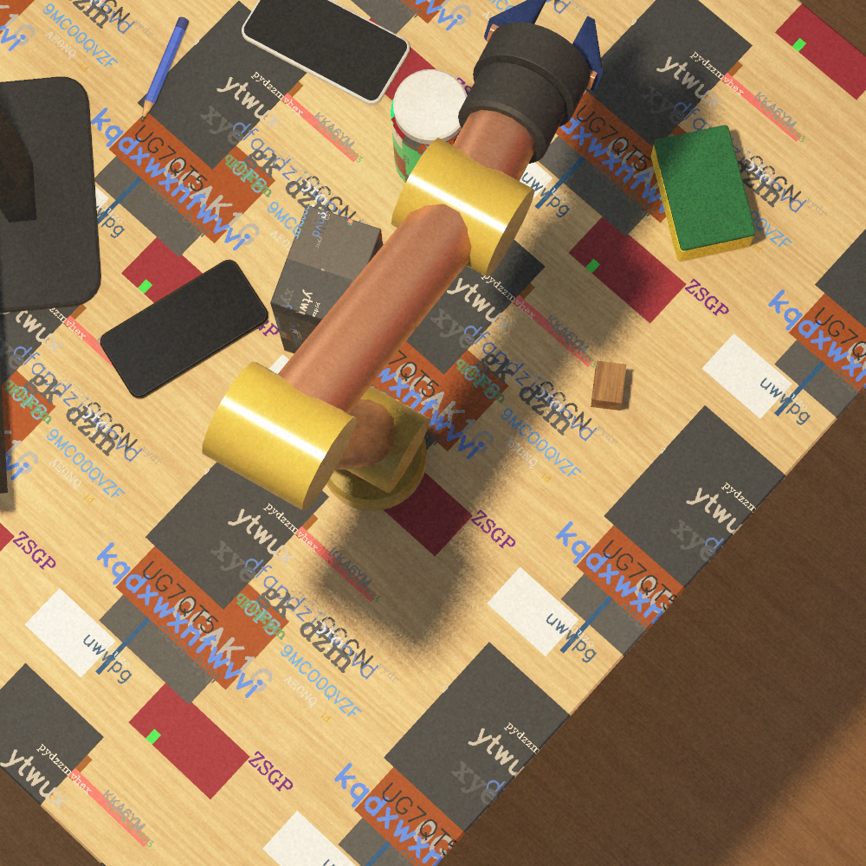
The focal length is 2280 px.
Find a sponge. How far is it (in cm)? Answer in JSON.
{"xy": [702, 192], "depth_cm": 205.7}
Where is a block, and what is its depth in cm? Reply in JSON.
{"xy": [608, 385], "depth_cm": 203.0}
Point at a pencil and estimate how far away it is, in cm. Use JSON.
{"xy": [164, 65], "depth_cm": 212.0}
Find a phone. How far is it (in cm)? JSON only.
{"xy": [184, 329], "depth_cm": 206.7}
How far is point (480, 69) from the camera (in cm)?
172.1
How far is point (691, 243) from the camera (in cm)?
204.7
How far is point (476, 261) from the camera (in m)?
1.65
